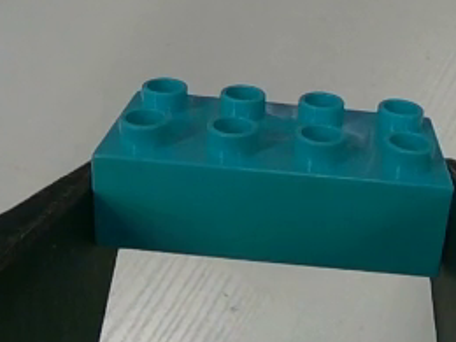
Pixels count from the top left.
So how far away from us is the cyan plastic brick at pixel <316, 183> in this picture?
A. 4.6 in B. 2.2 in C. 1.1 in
A.
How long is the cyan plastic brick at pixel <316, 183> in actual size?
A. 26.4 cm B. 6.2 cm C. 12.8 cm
B.
